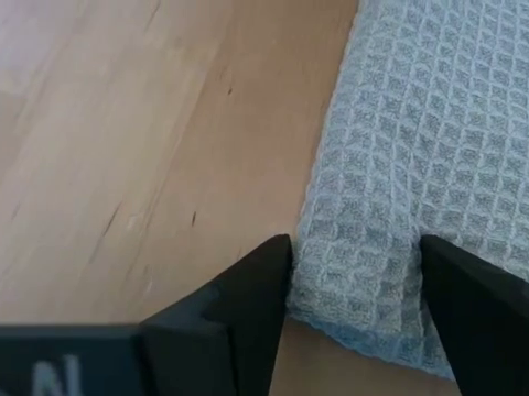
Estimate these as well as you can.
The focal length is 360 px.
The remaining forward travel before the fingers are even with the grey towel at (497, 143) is 2.1 cm.
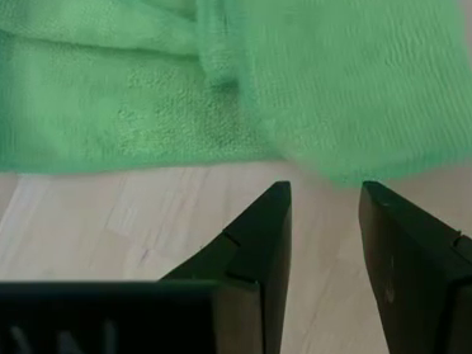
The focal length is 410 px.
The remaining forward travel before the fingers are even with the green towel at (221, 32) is 7.1 cm.
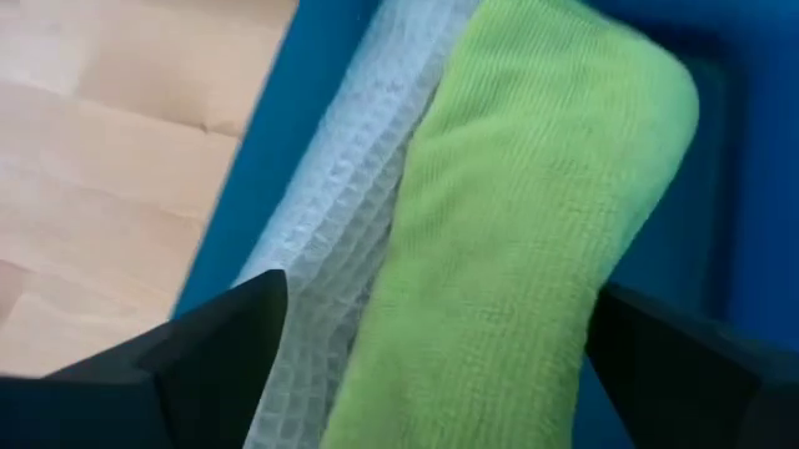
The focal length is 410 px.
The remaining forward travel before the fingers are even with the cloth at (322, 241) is 1.7 cm.
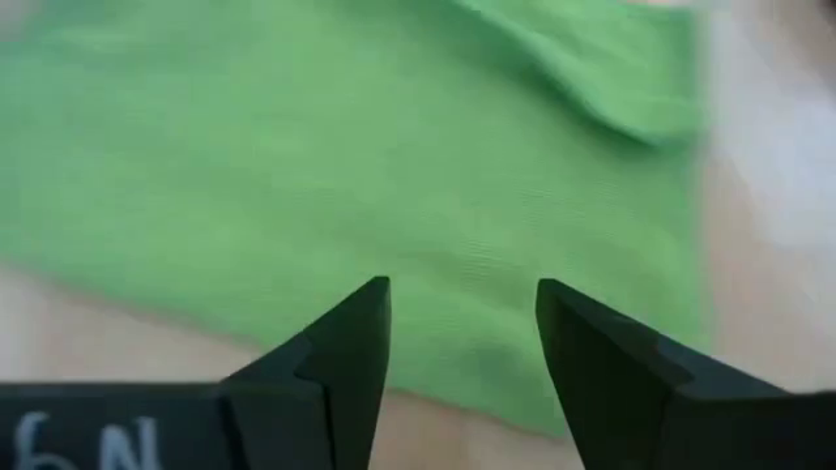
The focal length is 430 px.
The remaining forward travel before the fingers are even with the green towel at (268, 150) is 7.8 cm.
